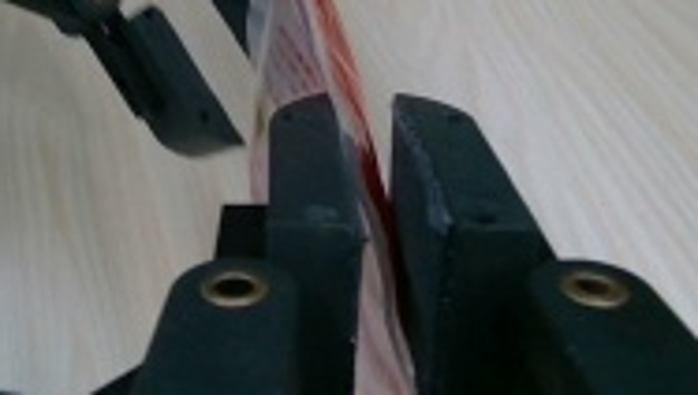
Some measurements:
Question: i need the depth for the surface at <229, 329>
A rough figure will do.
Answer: Close to 7 centimeters.

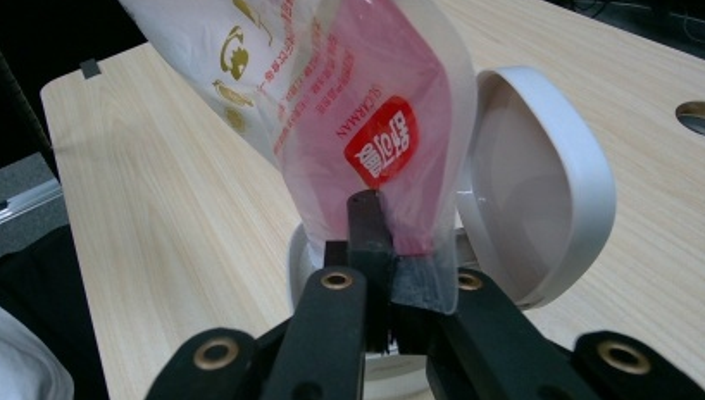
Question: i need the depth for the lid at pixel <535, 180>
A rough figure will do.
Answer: Close to 12 centimeters.

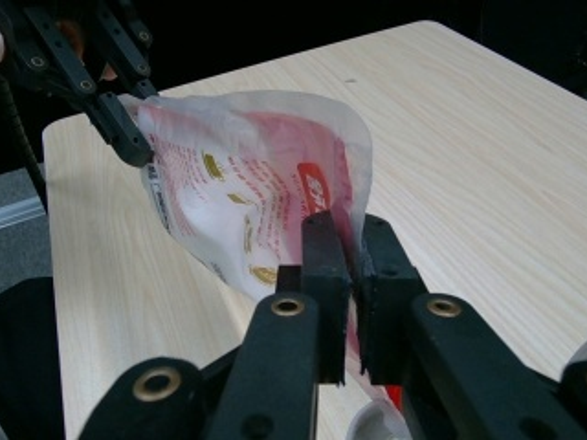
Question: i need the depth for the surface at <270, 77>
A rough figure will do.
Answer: Close to 54 centimeters.

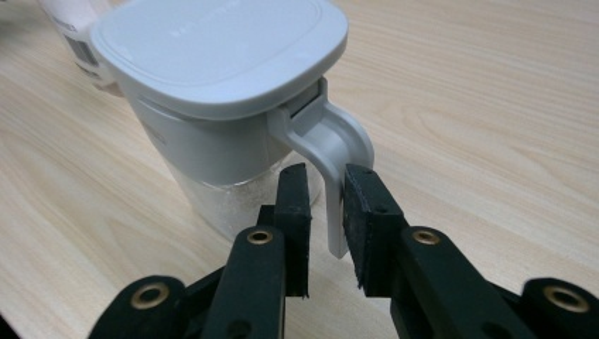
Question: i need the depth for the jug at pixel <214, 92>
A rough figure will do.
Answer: Close to 9 centimeters.

